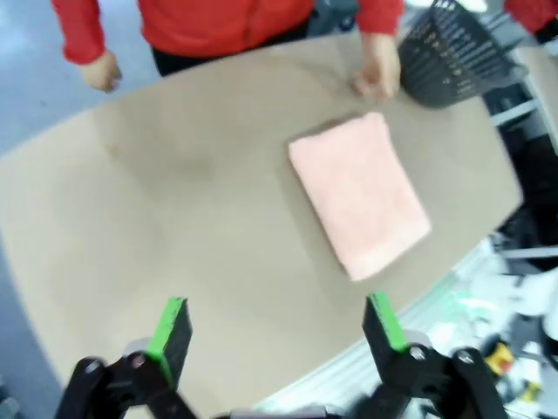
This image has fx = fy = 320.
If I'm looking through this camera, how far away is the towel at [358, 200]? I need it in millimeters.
The towel at [358, 200] sits about 538 millimeters away.

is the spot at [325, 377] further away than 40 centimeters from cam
Yes.

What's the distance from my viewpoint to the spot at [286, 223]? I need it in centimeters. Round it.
Maybe 54 centimeters.

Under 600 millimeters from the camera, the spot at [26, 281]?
Yes.

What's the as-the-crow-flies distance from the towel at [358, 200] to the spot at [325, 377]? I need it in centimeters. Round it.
About 43 centimeters, straight-line.

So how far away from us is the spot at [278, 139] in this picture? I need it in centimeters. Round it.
Estimated at 56 centimeters.

